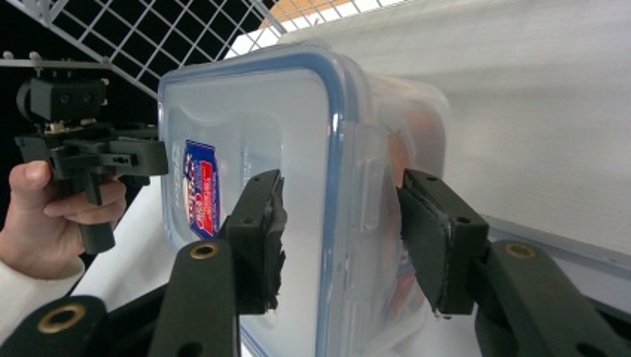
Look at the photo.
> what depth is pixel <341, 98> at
approx. 3.3 in
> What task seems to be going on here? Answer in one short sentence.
A gripper seems to be picking up or placing a plastic container.
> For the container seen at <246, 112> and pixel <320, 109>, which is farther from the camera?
the container seen at <246, 112>
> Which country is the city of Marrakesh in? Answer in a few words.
Morocco
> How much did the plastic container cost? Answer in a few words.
Can't tell from the photo.
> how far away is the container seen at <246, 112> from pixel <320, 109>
approx. 2.4 in
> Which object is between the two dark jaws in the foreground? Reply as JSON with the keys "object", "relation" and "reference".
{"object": "clear plastic container", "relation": "between", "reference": "dark gripper jaws"}
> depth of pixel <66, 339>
approx. 1.9 in
